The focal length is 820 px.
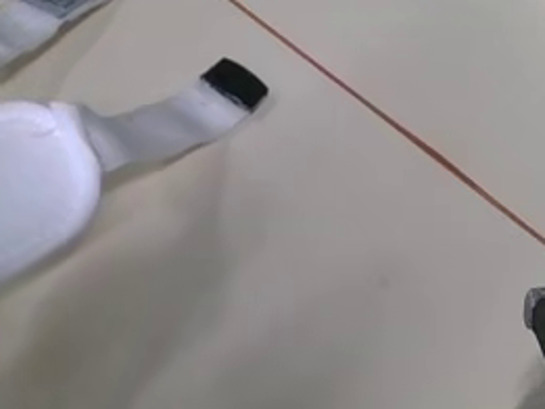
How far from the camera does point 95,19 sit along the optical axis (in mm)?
304

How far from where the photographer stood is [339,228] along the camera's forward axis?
27.6 centimetres

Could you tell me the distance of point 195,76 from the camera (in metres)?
0.30

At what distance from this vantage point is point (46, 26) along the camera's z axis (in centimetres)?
29.4

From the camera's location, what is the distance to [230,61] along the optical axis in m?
0.31

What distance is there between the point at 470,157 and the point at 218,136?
100 mm

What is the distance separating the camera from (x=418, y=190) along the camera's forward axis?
0.30 meters

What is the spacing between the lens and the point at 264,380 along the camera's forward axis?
23.1 cm

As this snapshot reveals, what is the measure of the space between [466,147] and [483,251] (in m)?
0.05

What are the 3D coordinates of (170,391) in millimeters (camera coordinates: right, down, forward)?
(-28, 52, 220)

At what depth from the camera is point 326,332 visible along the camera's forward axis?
0.25m

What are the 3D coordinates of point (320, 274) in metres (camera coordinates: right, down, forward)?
(0.015, 0.023, 0.261)

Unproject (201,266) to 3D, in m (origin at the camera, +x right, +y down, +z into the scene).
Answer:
(-0.022, 0.019, 0.249)

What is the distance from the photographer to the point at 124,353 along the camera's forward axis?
0.22 metres
